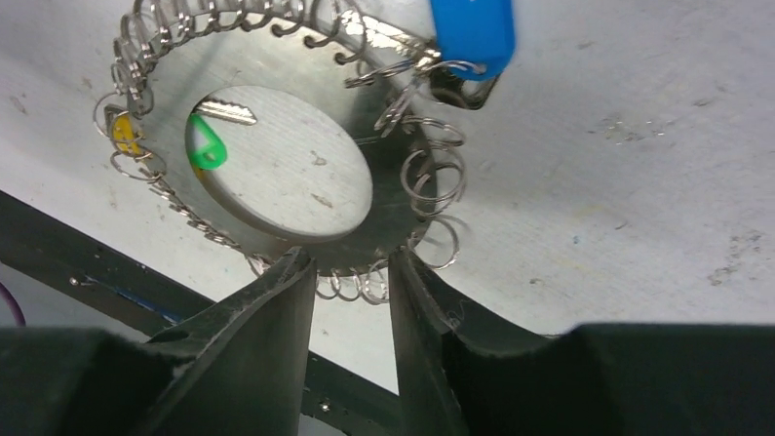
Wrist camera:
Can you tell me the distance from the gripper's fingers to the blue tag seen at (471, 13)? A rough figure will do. roughly 8 cm
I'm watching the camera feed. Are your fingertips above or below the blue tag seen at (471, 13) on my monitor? below
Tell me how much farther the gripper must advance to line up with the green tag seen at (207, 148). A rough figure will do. roughly 6 cm
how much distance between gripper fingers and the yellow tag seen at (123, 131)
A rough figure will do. roughly 13 cm
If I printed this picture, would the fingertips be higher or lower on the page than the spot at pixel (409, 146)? lower
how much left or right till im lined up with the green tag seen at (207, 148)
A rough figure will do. left: 7 cm
